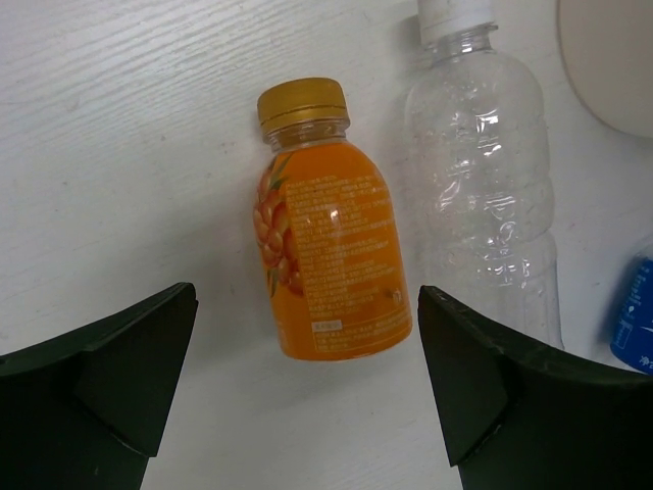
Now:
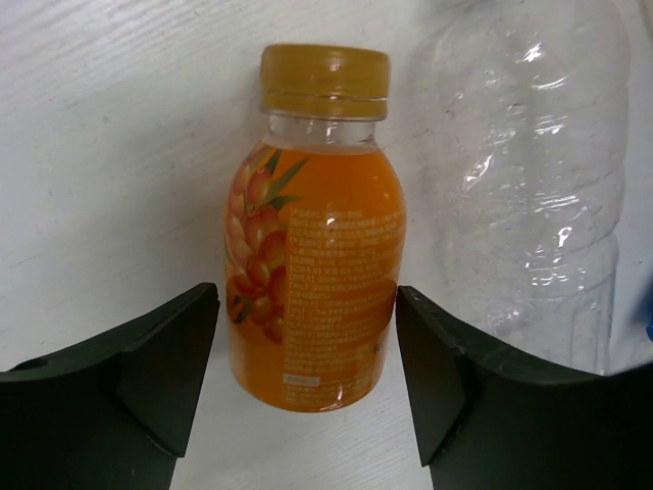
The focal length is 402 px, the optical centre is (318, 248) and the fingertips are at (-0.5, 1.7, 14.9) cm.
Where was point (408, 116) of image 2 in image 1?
[391, 148]
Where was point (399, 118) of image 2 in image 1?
[383, 150]
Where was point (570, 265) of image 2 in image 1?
[516, 256]
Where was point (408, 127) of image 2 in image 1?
[391, 156]
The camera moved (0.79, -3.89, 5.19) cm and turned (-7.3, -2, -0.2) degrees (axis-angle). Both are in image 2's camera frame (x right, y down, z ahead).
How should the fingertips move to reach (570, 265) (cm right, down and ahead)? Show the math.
In image 1: (516, 256)
Lens distortion: small
Corrected for the turn = (516, 256) rotated by (7.3, 2, 0.2) degrees = (535, 205)
Parallax in y = 205 - 265 = -60 px
Pixels from centre = 205 - 248 = -43 px
Depth = (focal length * move down - pixels from centre * move ahead) / parallax = (402 * (-3.89) - (-43) * 5.19) / (-60) = (-1563.78 - (-223.17)) / (-60) = -1340.61 / (-60) = 22.3 cm
Right of the camera ~ 14.2 cm
Down from the camera ~ 1.0 cm
Offset = (right, down, depth) - fingertips = (14.2, 1.0, 22.3) - (-0.5, 1.7, 14.9) = (14.7, -0.7, 7.4) cm
Is that point where the fingertips would close? no
